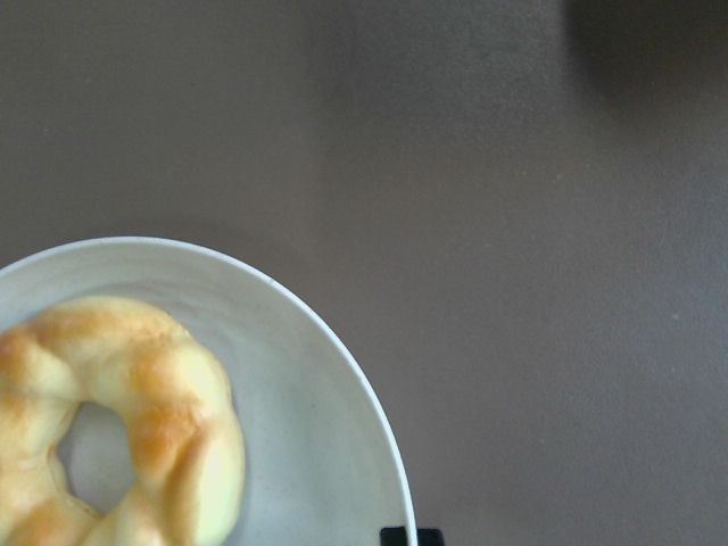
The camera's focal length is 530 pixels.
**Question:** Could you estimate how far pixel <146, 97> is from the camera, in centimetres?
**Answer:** 20.0

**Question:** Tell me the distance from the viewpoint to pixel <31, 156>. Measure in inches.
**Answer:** 8.1

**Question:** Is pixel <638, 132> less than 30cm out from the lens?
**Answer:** Yes.

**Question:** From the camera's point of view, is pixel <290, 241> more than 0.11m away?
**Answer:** Yes.

